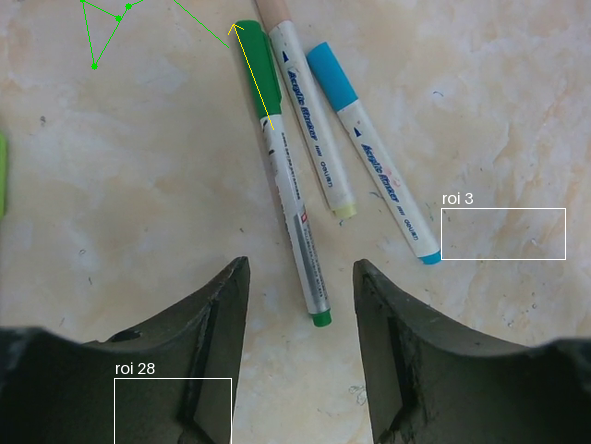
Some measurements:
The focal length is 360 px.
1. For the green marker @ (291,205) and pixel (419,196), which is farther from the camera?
Probably pixel (419,196).
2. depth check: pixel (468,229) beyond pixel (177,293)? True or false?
true
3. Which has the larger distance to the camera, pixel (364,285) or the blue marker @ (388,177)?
The blue marker @ (388,177).
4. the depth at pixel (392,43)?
Roughly 18.7 centimeters from the viewpoint.
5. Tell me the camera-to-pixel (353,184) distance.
18.3 centimeters from the camera.
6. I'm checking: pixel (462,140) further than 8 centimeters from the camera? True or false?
true
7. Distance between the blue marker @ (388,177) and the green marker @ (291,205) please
Somewhere around 5.1 centimeters.
